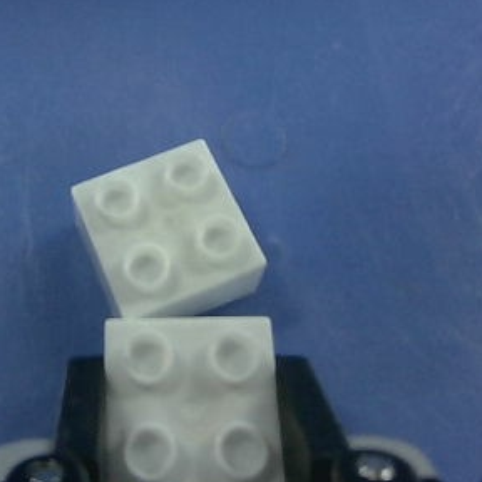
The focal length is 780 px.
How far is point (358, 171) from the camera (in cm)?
19.2
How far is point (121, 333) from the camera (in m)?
0.149
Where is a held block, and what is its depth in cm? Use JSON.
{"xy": [189, 410], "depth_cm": 14.3}
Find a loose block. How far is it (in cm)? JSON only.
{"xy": [168, 228], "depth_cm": 16.3}
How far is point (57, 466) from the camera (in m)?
0.113
